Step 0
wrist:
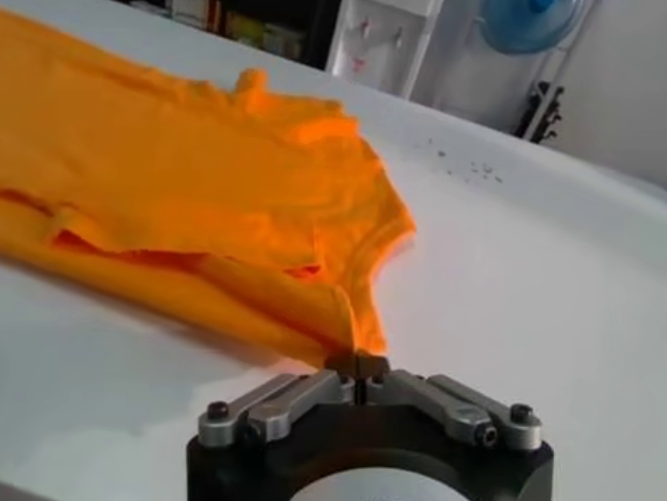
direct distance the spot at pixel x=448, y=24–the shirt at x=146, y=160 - 66.2 inches
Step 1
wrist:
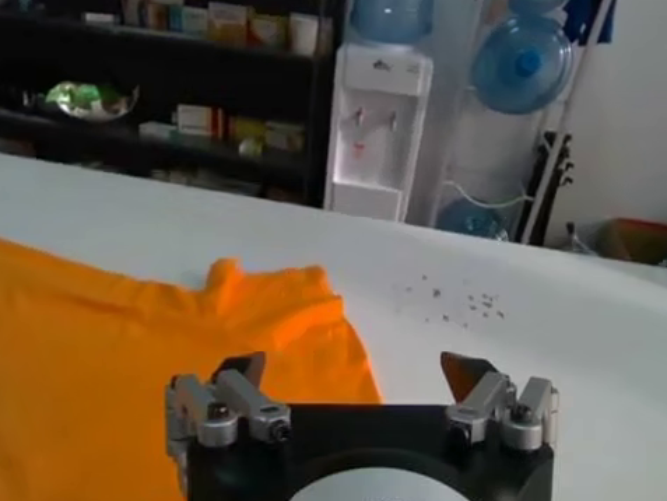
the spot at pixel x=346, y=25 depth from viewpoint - 63.4 inches
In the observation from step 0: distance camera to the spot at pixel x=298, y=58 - 70.1 inches
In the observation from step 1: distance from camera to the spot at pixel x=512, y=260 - 22.7 inches
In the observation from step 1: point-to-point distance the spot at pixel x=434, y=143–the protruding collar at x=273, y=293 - 59.5 inches
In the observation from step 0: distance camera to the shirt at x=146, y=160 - 13.8 inches
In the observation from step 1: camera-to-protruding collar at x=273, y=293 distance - 18.7 inches
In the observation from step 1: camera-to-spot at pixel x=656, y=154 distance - 68.3 inches
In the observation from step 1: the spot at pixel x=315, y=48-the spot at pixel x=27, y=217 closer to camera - The spot at pixel x=27, y=217
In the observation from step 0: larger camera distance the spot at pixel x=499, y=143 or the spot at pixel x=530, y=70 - The spot at pixel x=530, y=70
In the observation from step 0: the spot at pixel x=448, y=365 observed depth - 10.8 inches
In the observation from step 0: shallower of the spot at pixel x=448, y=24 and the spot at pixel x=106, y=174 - The spot at pixel x=106, y=174
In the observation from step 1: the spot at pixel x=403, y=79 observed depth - 55.0 inches
